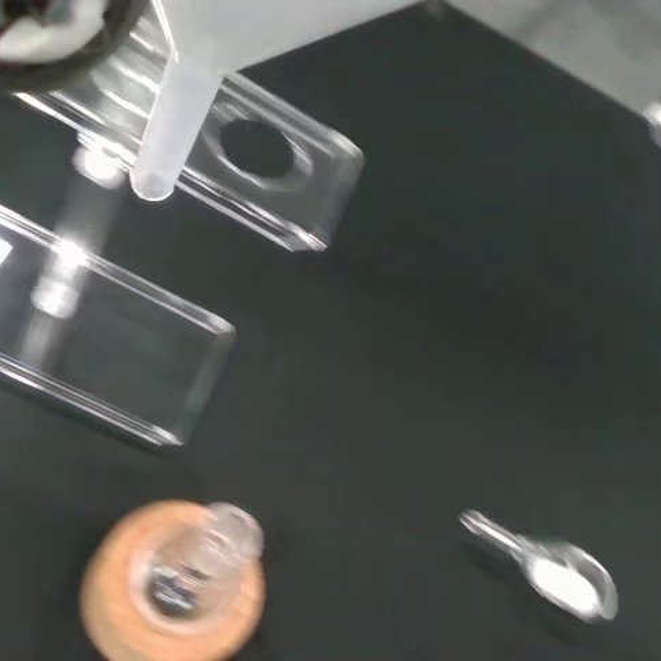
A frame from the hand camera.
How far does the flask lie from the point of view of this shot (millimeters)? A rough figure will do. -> 380 millimeters or so.
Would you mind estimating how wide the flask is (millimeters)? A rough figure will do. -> 42 millimeters, roughly.
